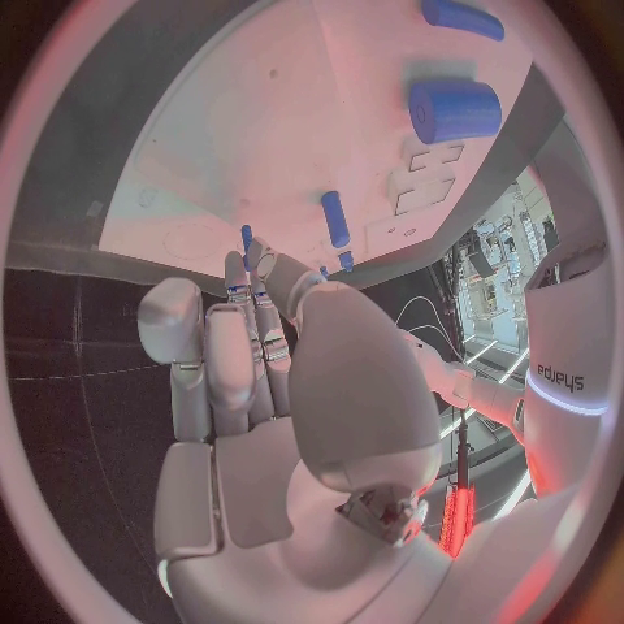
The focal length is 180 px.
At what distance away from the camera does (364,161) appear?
122 mm

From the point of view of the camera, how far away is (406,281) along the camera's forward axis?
74.9cm

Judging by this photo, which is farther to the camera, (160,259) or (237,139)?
(160,259)

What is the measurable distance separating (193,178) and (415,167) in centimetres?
17.8

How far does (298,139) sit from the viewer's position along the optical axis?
0.095 m

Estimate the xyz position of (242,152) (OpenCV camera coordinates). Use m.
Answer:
(-0.041, -0.082, 0.091)

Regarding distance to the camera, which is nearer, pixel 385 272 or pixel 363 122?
pixel 363 122

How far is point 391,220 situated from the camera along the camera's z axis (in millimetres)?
218

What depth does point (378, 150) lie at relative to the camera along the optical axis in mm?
112

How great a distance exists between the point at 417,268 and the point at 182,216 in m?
0.790

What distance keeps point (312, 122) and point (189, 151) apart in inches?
3.01

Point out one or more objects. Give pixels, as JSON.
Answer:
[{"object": "cylinder", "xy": [455, 111]}, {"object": "small blue peg", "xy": [246, 237]}]

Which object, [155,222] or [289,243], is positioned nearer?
[155,222]

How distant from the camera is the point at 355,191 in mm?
156

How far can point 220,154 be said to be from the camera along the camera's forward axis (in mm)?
86

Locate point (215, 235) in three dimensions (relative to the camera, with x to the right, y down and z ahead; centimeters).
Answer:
(-9.8, -6.5, 16.8)

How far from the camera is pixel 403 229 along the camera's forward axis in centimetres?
25.3

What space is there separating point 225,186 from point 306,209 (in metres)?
0.082
